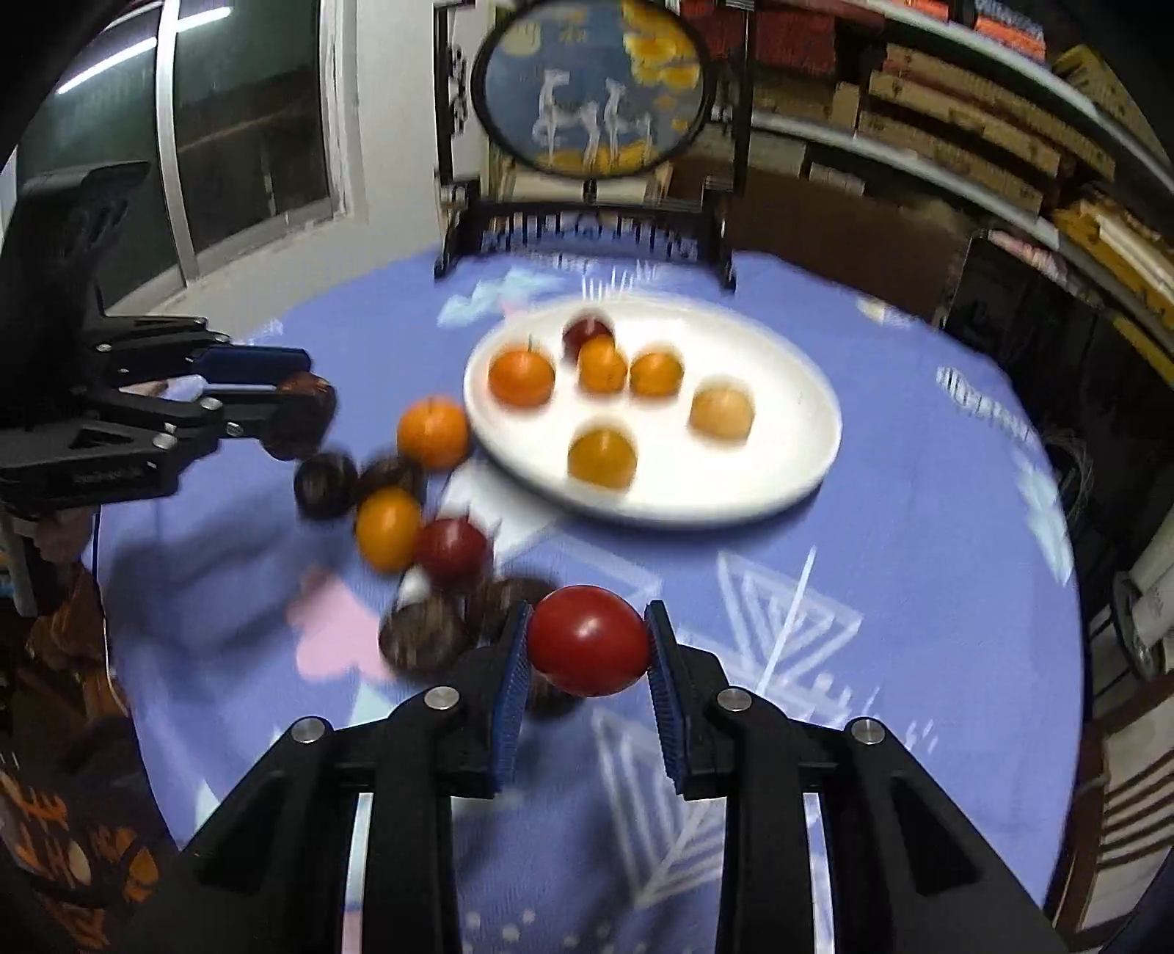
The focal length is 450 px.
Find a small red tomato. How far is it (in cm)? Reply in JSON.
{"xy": [589, 639], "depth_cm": 10.0}
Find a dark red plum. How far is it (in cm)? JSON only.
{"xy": [452, 550], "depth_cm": 19.2}
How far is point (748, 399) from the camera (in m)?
0.271
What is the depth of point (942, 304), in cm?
81.5
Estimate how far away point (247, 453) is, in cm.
27.7
